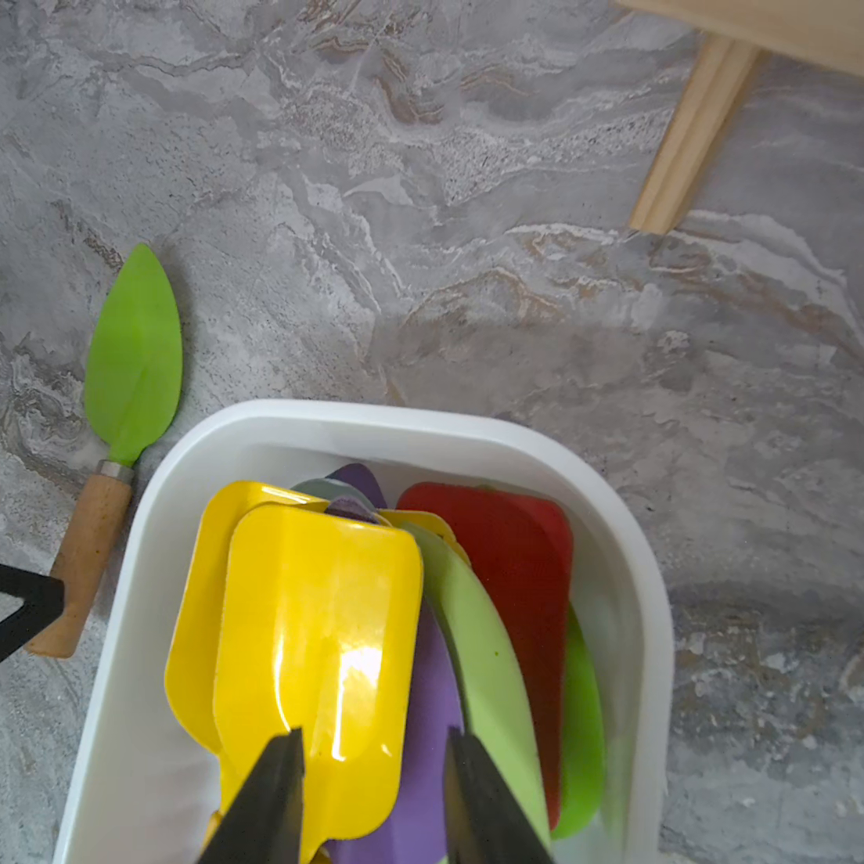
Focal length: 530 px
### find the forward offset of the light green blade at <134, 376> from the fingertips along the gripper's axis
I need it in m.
0.207 metres

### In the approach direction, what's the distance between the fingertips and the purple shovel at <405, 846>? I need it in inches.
0.9 inches

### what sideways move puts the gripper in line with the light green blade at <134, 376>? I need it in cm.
left 13.2 centimetres

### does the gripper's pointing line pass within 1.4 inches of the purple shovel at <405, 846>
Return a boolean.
false

